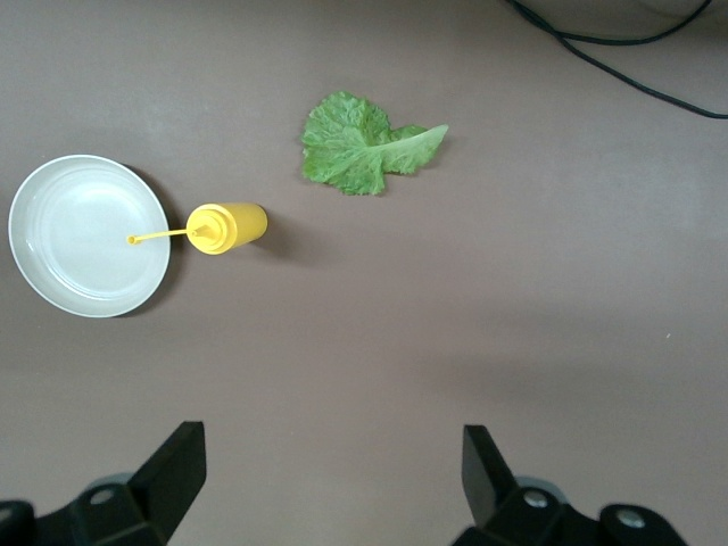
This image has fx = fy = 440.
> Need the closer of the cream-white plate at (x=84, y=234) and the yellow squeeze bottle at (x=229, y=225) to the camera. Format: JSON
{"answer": "yellow squeeze bottle"}
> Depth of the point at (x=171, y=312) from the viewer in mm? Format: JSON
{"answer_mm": 574}
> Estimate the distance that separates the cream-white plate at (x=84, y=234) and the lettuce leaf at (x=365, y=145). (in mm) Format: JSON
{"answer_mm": 371}
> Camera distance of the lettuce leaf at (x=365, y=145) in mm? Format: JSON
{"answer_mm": 513}
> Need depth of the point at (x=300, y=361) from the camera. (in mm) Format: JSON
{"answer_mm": 581}
